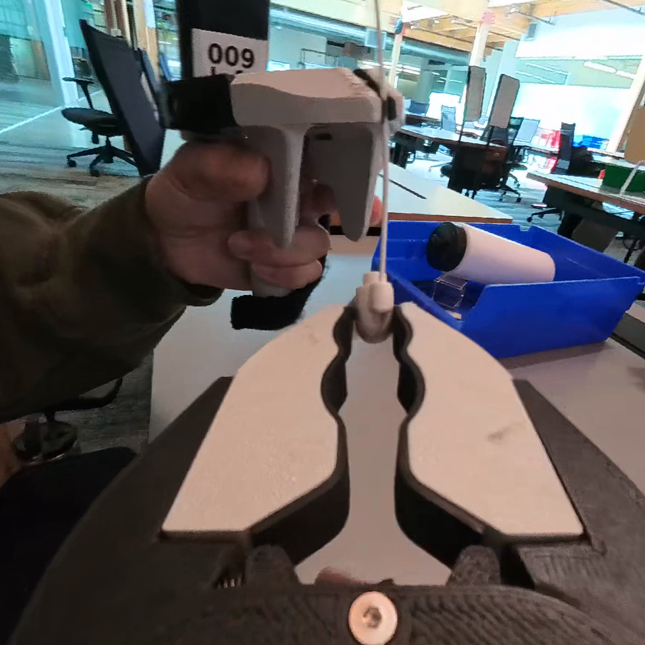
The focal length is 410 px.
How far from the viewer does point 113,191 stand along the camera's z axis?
347.6cm

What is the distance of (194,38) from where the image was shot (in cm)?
21.5

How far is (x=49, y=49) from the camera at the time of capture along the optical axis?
5.464 meters

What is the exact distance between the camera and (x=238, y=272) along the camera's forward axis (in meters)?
0.235

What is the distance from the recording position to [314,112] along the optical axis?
126mm

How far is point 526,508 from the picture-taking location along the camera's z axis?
0.204 feet

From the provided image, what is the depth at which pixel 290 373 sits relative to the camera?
3.84 inches

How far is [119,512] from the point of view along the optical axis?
2.75 inches

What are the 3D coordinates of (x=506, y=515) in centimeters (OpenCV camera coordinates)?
(3.0, 3.1, 6.2)

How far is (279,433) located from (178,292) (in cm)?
19.5

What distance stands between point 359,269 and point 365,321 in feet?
1.754

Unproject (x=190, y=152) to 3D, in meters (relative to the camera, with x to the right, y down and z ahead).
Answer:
(-0.054, -0.072, 0.186)

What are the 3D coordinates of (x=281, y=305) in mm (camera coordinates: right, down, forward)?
(-20, -9, 235)

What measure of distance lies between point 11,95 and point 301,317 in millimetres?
6083

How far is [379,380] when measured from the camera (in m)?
0.403
